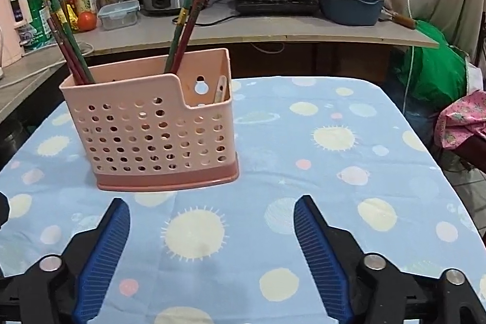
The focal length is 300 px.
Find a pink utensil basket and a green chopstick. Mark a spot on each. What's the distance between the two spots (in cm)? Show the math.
Pink utensil basket: at (146, 127), depth ≈ 31.8 cm
Green chopstick: at (170, 57), depth ≈ 33.0 cm
Offset in the image plane ≈ 8.3 cm
Depth offset = 33.0 - 31.8 = 1.2 cm
Distance = √(offset in the image plane² + depth offset²) = √(8.3² + 1.2²) = 8.4 cm
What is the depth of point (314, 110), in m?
0.474
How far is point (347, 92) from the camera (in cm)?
52.0
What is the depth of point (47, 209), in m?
0.342
